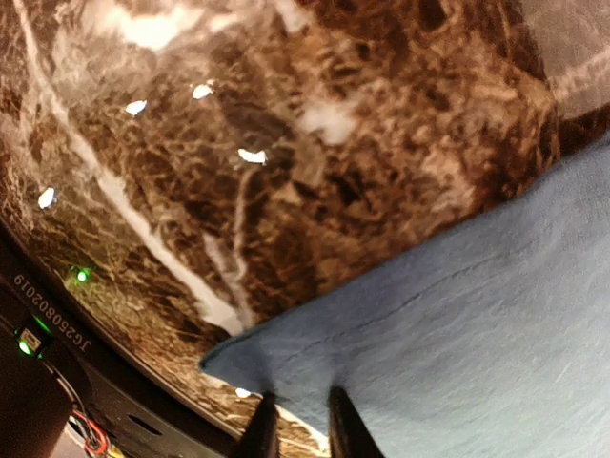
does the gripper need to shift left to line up with the blue cloth @ [467, 348]
True or false?
False
Estimate the vertical offset, in the gripper's frame, from the end-effector axis to the blue cloth @ [467, 348]. Answer in centimetres. Number only. Positive means down.
-2.7
